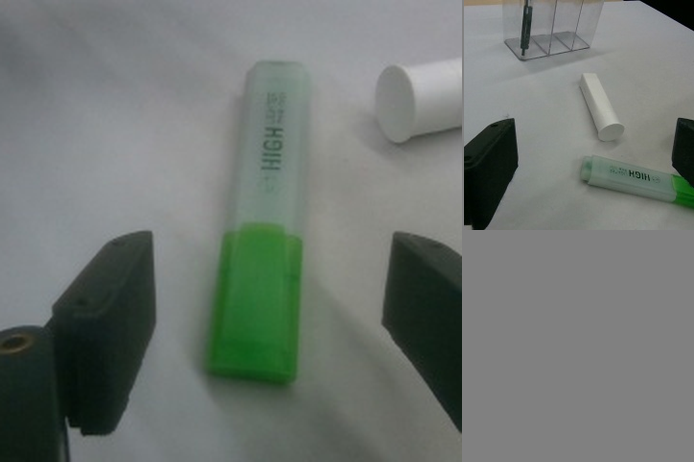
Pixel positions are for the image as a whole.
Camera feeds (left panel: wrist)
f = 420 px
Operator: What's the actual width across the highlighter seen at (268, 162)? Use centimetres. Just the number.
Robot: 2.1
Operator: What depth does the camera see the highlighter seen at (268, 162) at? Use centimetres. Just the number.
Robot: 13.5
